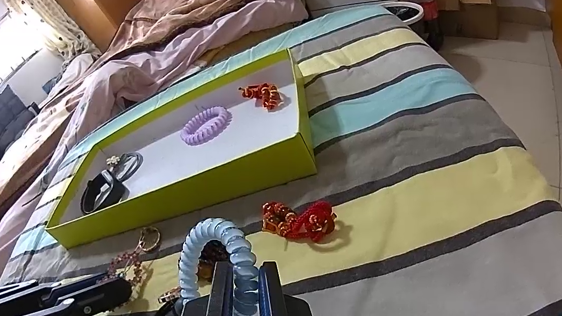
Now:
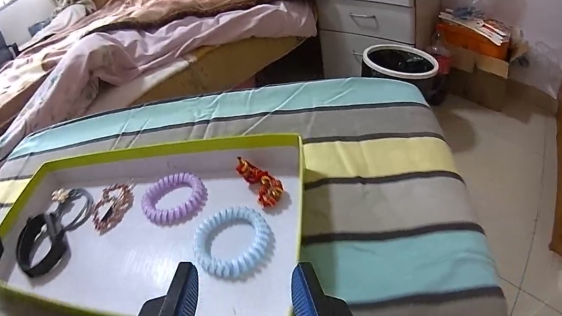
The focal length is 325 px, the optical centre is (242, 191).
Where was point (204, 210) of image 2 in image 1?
[231, 124]
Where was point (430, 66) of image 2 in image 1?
[416, 12]
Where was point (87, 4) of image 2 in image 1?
[92, 51]
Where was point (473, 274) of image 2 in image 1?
[449, 90]
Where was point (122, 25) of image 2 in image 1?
[132, 50]
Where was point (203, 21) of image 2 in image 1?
[203, 29]
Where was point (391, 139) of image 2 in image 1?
[364, 39]
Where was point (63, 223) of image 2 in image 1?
[118, 177]
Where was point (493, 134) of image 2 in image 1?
[497, 60]
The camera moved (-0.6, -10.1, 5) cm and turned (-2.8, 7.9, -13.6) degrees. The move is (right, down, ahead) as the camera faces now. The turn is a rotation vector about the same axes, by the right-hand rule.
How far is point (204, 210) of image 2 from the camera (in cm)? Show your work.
In image 1: (231, 124)
Lens distortion: small
With the camera's turn undone = (231, 124) rotated by (2.8, -7.9, 13.6) degrees = (204, 100)
Parallax in y = 100 - 210 = -110 px
Pixels from centre = 100 - 191 = -91 px
Depth = (focal length · move down - pixels from centre · move ahead) / parallax = (325 · (-10.1) - (-91) · 5) / (-110) = (-3282.5 - (-455)) / (-110) = -2827.5 / (-110) = 25.7 cm
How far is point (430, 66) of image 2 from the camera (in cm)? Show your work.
In image 1: (416, 12)
Lens distortion: too large to triangulate
Estimated depth ≈ 84.0 cm
